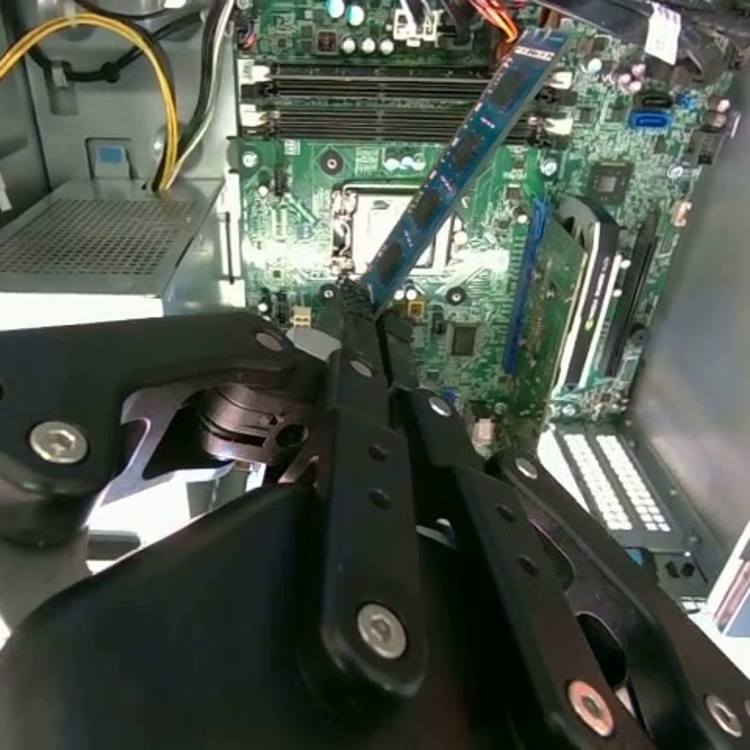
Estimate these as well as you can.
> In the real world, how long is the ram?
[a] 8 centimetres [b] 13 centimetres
a
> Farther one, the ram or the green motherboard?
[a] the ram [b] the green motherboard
b
